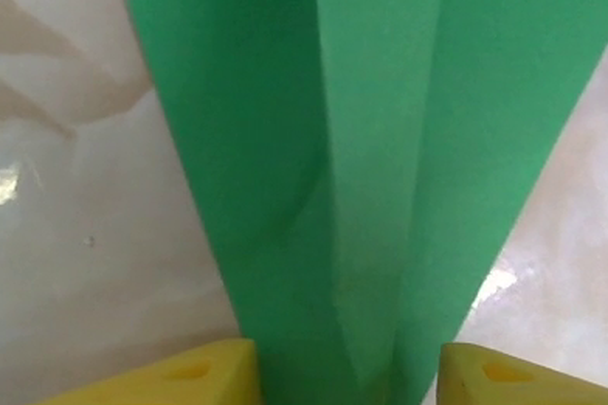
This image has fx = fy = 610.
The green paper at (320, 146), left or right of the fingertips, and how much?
Measured sideways from the fingers, the position of the green paper is 0.4 cm to the left.

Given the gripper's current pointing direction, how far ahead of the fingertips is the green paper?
The remaining forward travel before the fingers are even with the green paper is 1.5 cm.

